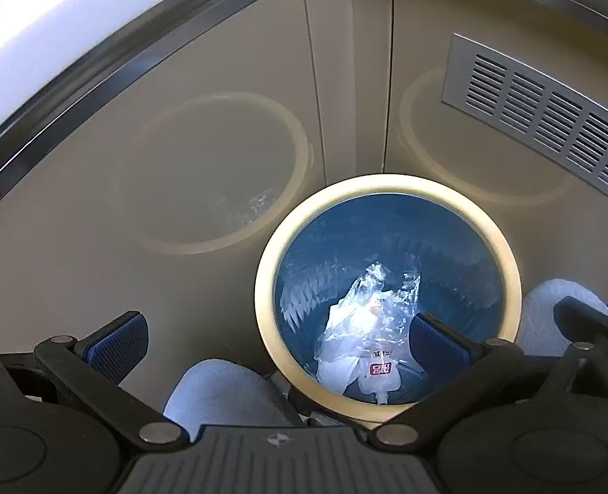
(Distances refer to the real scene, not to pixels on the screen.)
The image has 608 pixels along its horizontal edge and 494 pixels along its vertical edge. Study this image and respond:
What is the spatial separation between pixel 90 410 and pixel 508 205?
17.97 inches

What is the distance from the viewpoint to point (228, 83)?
0.28 meters

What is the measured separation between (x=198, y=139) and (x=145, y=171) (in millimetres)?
51

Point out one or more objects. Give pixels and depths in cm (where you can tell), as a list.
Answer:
- round trash bin [515, 285]: 39.7 cm
- crumpled clear plastic wrapper [366, 318]

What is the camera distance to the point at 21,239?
0.20 metres

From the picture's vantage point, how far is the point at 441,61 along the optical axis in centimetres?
33.6

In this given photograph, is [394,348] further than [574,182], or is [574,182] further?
[394,348]

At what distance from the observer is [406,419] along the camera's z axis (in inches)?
2.64

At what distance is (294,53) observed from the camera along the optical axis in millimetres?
324

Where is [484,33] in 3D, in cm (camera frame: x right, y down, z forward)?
(15.6, -17.8, 28.1)

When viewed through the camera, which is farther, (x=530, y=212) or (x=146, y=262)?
(x=530, y=212)

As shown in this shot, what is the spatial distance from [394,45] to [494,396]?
0.37 m

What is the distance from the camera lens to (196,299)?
1.339 ft

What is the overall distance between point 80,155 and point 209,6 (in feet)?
0.42

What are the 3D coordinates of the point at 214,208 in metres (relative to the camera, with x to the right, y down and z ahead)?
(-0.080, -0.034, 0.353)

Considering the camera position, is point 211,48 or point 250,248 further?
point 250,248

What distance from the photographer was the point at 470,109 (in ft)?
1.17

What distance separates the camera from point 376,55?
1.262 feet
